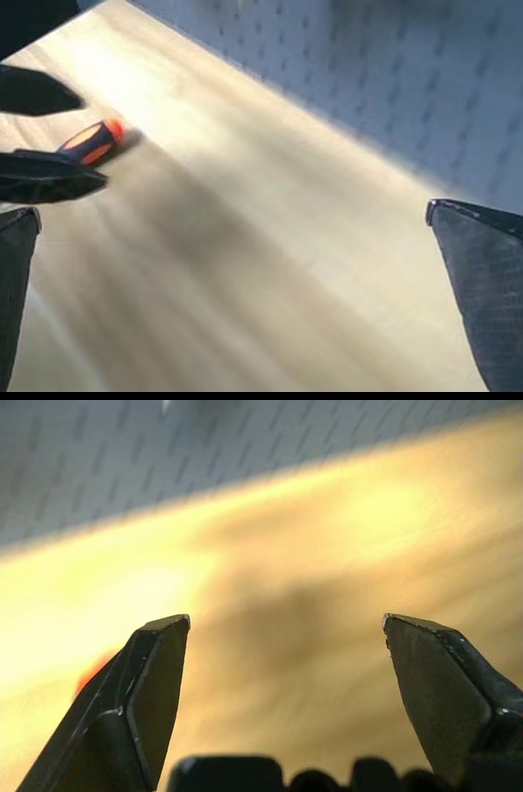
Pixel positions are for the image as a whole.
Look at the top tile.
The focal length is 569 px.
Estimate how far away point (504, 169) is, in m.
0.306
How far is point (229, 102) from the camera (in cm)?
45.4
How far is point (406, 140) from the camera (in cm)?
35.9
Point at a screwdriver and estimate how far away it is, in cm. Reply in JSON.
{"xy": [93, 137], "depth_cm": 44.0}
